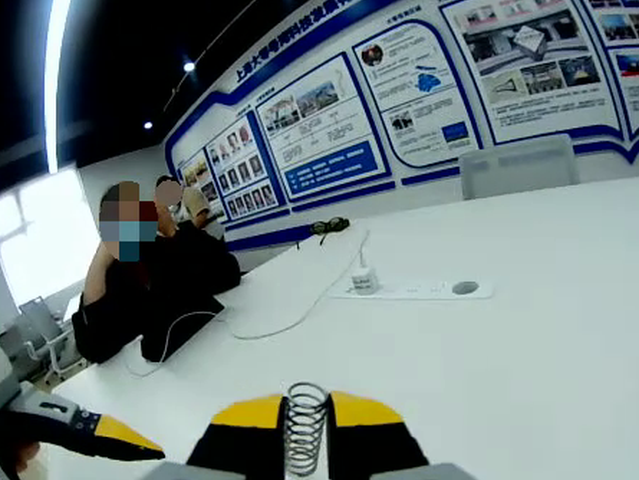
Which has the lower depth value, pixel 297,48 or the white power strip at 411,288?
The white power strip at 411,288.
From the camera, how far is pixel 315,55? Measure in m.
2.22 m.
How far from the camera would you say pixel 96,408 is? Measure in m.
0.35 m.
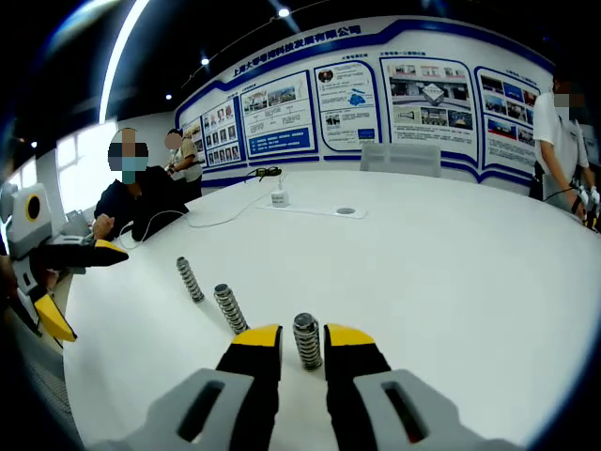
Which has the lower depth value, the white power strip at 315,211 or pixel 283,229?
Pixel 283,229.
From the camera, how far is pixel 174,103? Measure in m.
3.23 m.
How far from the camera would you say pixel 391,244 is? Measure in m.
0.28 m.
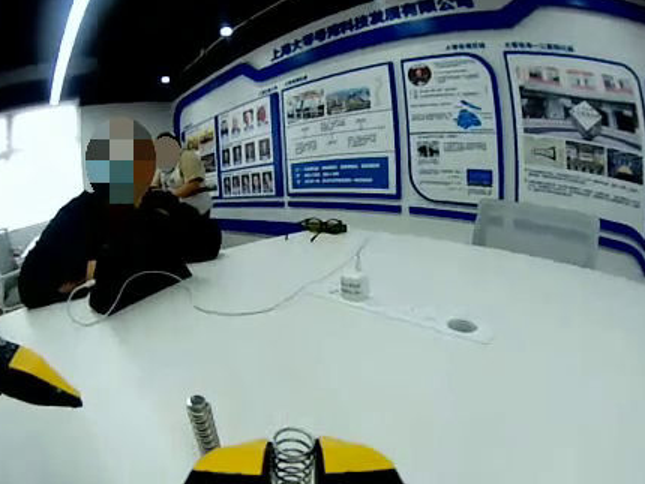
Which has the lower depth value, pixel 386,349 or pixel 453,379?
Pixel 453,379.
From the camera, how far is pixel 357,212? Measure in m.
2.56 m.
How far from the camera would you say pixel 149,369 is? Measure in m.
0.28 m.
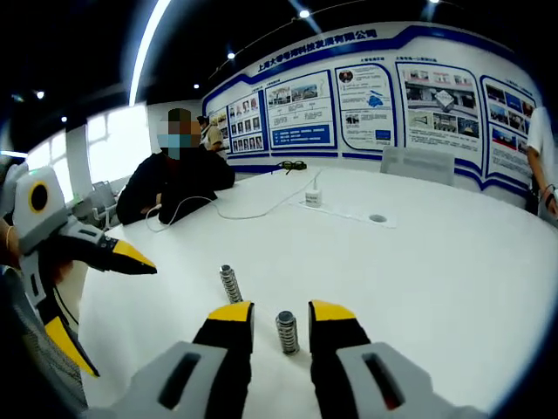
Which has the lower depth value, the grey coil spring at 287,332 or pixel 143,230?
The grey coil spring at 287,332.
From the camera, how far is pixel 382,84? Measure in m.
1.38 m.
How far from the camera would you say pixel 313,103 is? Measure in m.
2.06 m.
